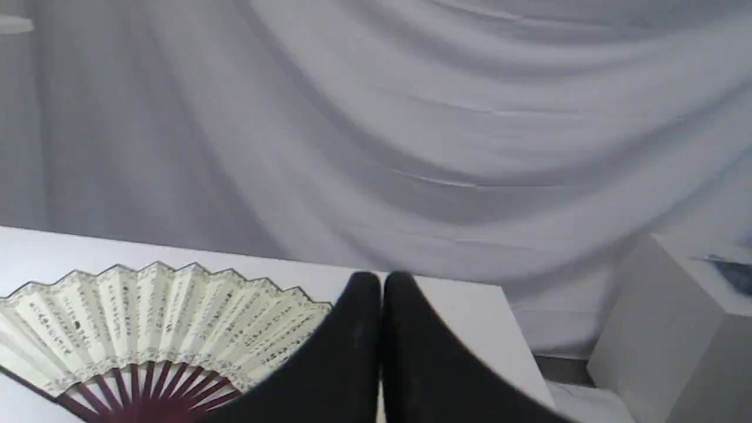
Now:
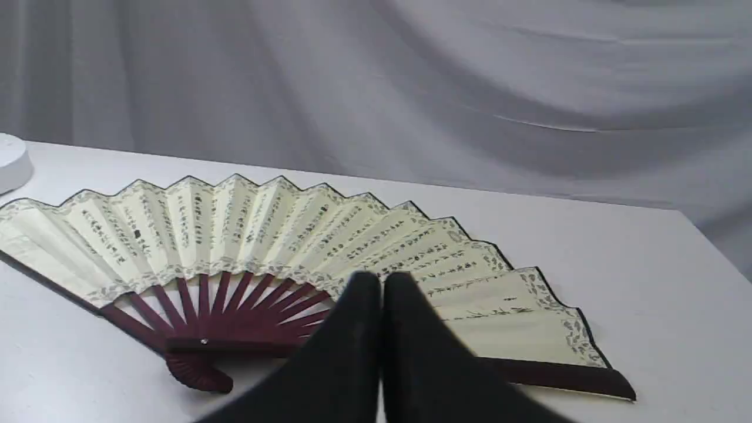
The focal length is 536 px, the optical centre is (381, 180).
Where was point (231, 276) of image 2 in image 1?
[155, 365]
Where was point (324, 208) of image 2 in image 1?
[230, 294]
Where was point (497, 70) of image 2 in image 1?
[391, 131]
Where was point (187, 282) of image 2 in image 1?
[121, 371]
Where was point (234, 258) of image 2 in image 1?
[156, 347]
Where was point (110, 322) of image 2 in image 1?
[65, 409]
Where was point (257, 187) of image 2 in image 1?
[174, 272]
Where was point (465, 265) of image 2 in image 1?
hidden
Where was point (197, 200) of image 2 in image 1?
[125, 289]
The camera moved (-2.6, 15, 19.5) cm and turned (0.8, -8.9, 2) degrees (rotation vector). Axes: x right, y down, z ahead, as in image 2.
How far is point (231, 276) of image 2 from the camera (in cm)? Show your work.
Same point in image 1: (155, 365)
Lens distortion: small
Corrected for the turn = (155, 365) rotated by (-0.8, 8.9, -2) degrees = (253, 370)
Disparity in y = 370 - 276 = 94 px
Pixels from centre = 370 - 180 = 190 px
Depth = (focal length * move down - pixels from centre * move ahead) / disparity = (536 * 15 - 190 * 19.5) / 94 = (8040 - 3705) / 94 = 4335 / 94 = 46.1 cm
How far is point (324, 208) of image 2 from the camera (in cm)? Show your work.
Same point in image 1: (230, 294)
Lens distortion: small
Corrected for the turn = (230, 294) rotated by (-0.8, 8.9, -2) degrees = (320, 302)
Disparity in y = 302 - 208 = 94 px
Pixels from centre = 302 - 180 = 122 px
Depth = (focal length * move down - pixels from centre * move ahead) / disparity = (536 * 15 - 122 * 19.5) / 94 = (8040 - 2379) / 94 = 5661 / 94 = 60.2 cm
